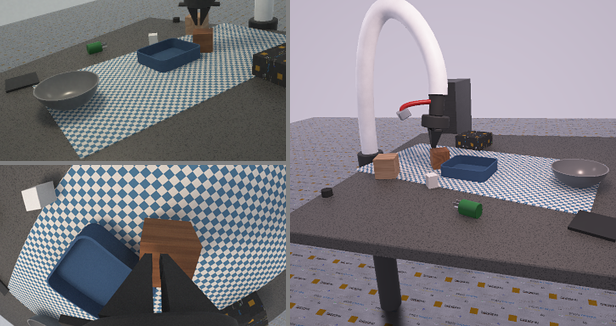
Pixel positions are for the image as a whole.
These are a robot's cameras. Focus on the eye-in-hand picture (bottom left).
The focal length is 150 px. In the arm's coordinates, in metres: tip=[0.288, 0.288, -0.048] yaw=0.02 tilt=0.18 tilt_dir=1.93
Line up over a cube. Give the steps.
Cube: pixel (170, 242)
Spot straight below the gripper: (155, 249)
Error right in the picture ≈ 0.012 m
Error up in the picture ≈ 0.005 m
Picture right, in the arm's axes = (cos(yaw), sin(yaw)) = (cos(0.02), sin(0.02)) = (1.000, 0.020)
Picture up, in the arm's axes = (-sin(yaw), cos(yaw)) = (-0.020, 1.000)
Move = error right × picture right + error up × picture up = 0.012 × (1.000, 0.020) + 0.005 × (-0.020, 1.000) = (0.012, 0.005) m
Goal = tip + move = (0.288, 0.288) + (0.012, 0.005) = (0.300, 0.293) m
Length of the move = √(0.012² + 0.005²) = 0.013 m
Lined up before moving (within 0.02 m)? 0.013 < 0.02, so yes
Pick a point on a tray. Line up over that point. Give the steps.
Tray: pixel (92, 269)
Spot straight below the gripper: (155, 249)
Error right in the picture ≈ -0.088 m
Error up in the picture ≈ -0.078 m
Picture right, in the arm's axes = (cos(yaw), sin(yaw)) = (cos(0.02), sin(0.02)) = (1.000, 0.020)
Picture up, in the arm's axes = (-sin(yaw), cos(yaw)) = (-0.020, 1.000)
Move = error right × picture right + error up × picture up = -0.088 × (1.000, 0.020) + (-0.078) × (-0.020, 1.000) = (-0.086, -0.080) m
Goal = tip + move = (0.288, 0.288) + (-0.086, -0.080) = (0.202, 0.208) m
Length of the move = √((-0.086)² + (-0.080)²) = 0.117 m
Lined up before moving (within 0.02 m)? 0.117 ≥ 0.02, so no
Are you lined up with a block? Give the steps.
Block: pixel (39, 196)
Spot straight below the gripper: (155, 249)
Error right in the picture ≈ -0.127 m
Error up in the picture ≈ 0.040 m
Picture right, in the arm's axes = (cos(yaw), sin(yaw)) = (cos(0.02), sin(0.02)) = (1.000, 0.020)
Picture up, in the arm's axes = (-sin(yaw), cos(yaw)) = (-0.020, 1.000)
Move = error right × picture right + error up × picture up = -0.127 × (1.000, 0.020) + 0.040 × (-0.020, 1.000) = (-0.128, 0.037) m
Goal = tip + move = (0.288, 0.288) + (-0.128, 0.037) = (0.160, 0.325) m
Length of the move = √((-0.128)² + 0.037²) = 0.133 m
Lined up (within 0.02 m)? 0.133 ≥ 0.02, so no
